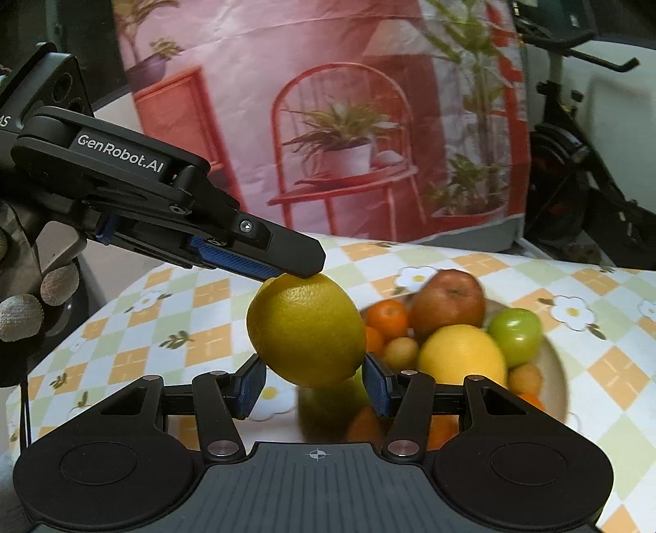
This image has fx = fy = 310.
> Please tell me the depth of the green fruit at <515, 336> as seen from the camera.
17.7 cm
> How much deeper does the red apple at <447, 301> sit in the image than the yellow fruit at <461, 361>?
4.6 cm
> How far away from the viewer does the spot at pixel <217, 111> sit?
66.7 cm
